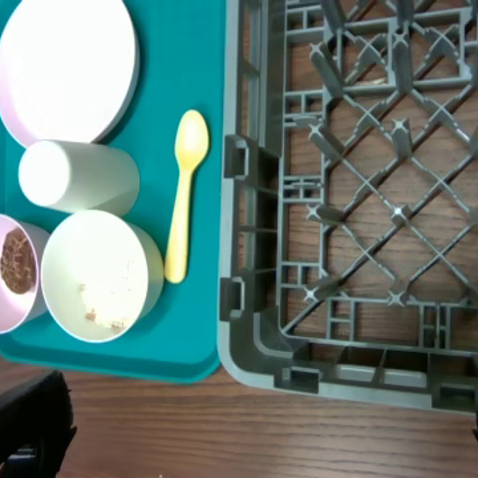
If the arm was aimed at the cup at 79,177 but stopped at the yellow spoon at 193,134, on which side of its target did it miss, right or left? right
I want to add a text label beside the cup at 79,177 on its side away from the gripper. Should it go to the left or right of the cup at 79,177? left
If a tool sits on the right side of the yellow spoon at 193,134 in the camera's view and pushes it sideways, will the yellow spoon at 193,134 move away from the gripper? yes
